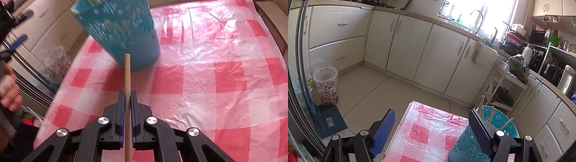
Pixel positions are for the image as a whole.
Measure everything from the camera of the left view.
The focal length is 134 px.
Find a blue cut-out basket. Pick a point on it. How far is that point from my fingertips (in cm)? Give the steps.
Where the fingertips would meet: pixel (128, 98), depth ~ 12.9 cm
Blue cut-out basket: pixel (119, 30), depth ~ 18.7 cm
Ahead = object depth - fingertip depth = 18.7 - 12.9 = 5.8 cm
Right of the fingertips ~ -1.3 cm
Down from the fingertips ~ -8.3 cm
Total distance = sqrt(ahead**2 + right**2 + down**2) = sqrt(5.8**2 + (-1.3)**2 + (-8.3)**2) = 10.2 cm
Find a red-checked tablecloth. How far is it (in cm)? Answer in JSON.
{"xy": [225, 69], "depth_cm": 17.9}
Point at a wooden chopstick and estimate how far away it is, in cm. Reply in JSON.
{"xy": [127, 73], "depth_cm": 15.0}
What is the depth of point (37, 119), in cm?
44.7
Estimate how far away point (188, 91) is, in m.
0.192
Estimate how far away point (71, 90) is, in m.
0.315
